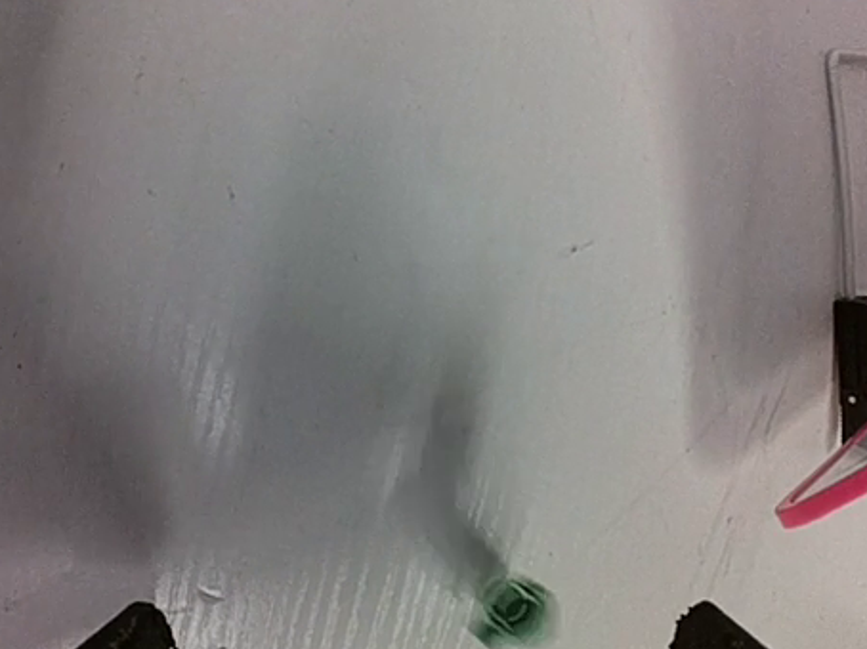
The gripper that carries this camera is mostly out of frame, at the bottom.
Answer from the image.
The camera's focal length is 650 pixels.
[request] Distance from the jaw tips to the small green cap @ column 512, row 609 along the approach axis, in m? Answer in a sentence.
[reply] For the fingertips to be even with the small green cap @ column 512, row 609, the arm must advance 0.040 m.
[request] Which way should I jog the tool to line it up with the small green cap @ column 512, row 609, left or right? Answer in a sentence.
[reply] Compared with the jaws, the small green cap @ column 512, row 609 is off to the right.
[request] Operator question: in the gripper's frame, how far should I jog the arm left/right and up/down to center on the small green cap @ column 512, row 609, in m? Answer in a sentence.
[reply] It's 0.020 m to the right and 0.043 m down in the gripper's frame.
